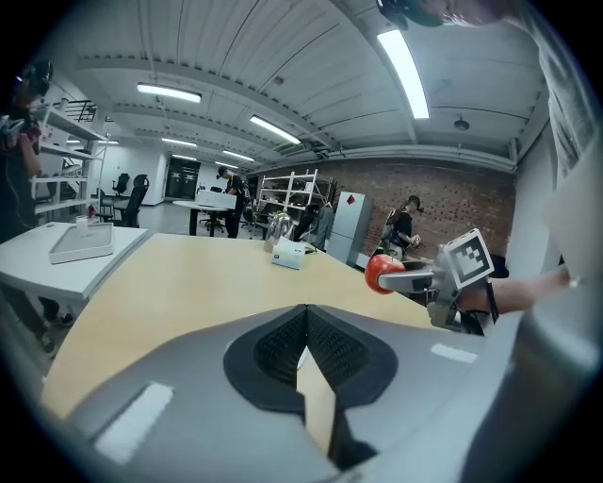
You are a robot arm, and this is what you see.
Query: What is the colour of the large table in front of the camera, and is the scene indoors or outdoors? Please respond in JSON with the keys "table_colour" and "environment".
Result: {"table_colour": "light yellow-beige", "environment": "indoors"}
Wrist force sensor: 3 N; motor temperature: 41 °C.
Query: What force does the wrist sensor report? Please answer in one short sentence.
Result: The wrist sensor reports a force of 3 N.
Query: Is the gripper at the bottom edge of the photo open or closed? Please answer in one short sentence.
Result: The gripper is open.
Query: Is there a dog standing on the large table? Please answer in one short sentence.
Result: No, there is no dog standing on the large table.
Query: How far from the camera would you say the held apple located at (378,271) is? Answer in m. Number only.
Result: 0.24
